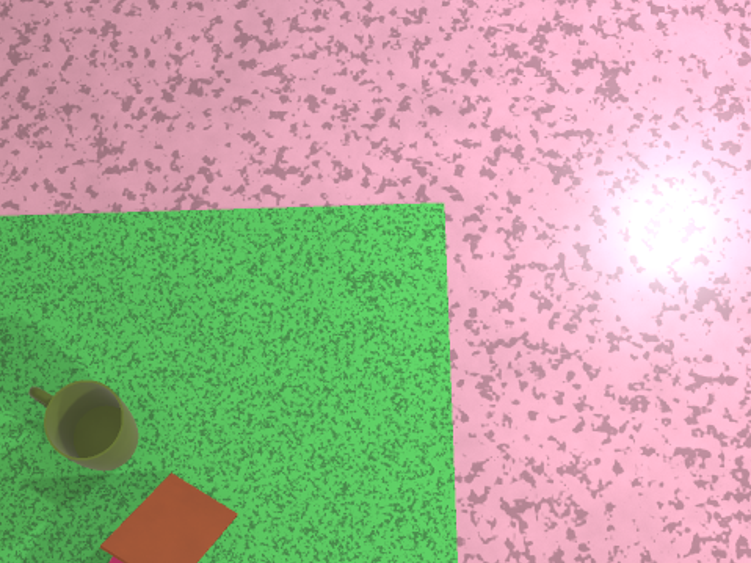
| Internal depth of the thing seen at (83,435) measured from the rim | 8 cm |
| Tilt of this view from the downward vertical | 17° |
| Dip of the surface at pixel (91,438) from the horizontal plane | 0° |
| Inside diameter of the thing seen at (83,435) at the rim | 7 cm |
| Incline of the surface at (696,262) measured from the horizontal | 0° |
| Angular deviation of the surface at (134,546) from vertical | 47° |
